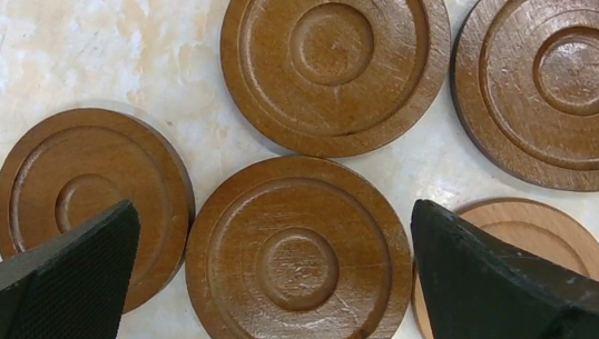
Question: In this picture, how far from the camera is point (144, 28)? Use mm. Roughly is fine.
Answer: 249 mm or so.

Question: Is point (29, 100) more than 200 mm from where the picture was taken? Answer yes or no.
Answer: Yes.

Question: Give the depth of point (447, 183) relative to the camera. Use mm. Roughly is fine.
Answer: That's 236 mm.

Question: How far away from the viewer does point (508, 285) sit? Use mm. Roughly is fine.
Answer: 91 mm from the camera.

